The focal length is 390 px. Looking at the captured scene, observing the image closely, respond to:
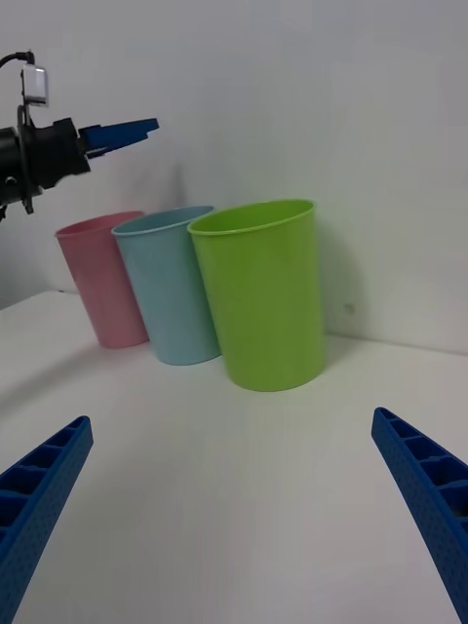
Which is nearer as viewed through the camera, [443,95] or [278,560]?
[278,560]

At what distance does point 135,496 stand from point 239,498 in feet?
0.367

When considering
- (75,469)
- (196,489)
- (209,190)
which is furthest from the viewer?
(209,190)

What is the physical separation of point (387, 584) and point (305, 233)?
1.098 ft

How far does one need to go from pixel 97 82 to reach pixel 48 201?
1.228 ft

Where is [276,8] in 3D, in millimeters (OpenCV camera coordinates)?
(56, -371, 458)

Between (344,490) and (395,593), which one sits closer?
(395,593)

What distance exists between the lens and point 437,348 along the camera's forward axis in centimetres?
52.5

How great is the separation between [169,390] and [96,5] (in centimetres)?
63.1

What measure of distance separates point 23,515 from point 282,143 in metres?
0.536

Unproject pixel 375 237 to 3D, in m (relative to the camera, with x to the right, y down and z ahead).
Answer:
(0.195, -0.104, 0.510)

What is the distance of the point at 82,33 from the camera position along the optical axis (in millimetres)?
658

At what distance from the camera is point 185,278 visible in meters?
0.544

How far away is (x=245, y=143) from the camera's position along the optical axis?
0.568 m

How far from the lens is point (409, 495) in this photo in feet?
0.394

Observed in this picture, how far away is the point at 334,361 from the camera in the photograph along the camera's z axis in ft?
1.834

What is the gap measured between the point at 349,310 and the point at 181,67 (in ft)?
1.466

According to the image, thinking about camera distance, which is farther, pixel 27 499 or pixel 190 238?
pixel 190 238

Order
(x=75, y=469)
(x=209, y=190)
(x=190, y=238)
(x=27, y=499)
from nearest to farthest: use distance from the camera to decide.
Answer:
(x=27, y=499), (x=75, y=469), (x=190, y=238), (x=209, y=190)

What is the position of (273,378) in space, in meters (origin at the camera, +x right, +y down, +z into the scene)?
(0.057, 0.084, 0.506)

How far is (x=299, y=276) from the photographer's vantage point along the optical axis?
17.80 inches

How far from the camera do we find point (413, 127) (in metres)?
0.428

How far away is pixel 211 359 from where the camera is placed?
62.3cm
